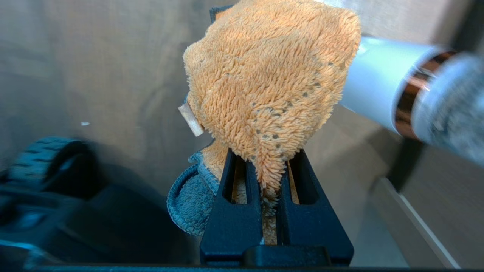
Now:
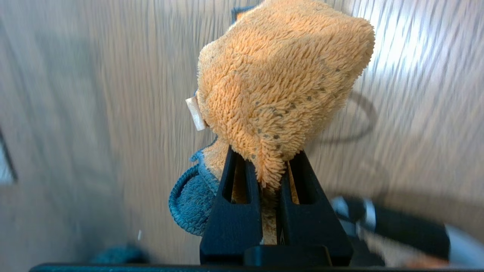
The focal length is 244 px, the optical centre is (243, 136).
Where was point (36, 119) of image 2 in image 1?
out of view
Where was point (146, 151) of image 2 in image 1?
[90, 17]
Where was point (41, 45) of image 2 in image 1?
out of view
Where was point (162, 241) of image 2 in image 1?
[110, 125]
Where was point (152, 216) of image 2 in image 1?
[98, 95]
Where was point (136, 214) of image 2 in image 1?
[80, 97]
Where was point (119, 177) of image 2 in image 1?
[58, 54]
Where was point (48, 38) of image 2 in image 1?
out of view
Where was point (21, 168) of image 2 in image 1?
out of view
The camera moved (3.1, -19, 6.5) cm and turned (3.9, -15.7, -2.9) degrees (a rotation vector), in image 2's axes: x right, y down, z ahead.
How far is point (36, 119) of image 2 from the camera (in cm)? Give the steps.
Match in image 1: out of view, so can't triangulate
Depth by eye ≈ 43.1 cm
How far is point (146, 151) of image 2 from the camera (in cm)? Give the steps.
Match in image 1: (90, 17)
Lens distortion: small
Corrected for the turn = (90, 17) rotated by (-3.9, 15.7, 2.9) degrees = (179, 44)
Parallax in y = 44 − 151 = -107 px
Pixels from centre = 44 − 136 = -92 px
Depth = (focal length × move down − pixels from centre × move ahead) ÷ parallax = (244 × (-19) − (-92) × 6.5) ÷ (-107) = (-4636 − (-598)) ÷ (-107) = -4038 ÷ (-107) = 37.7 cm
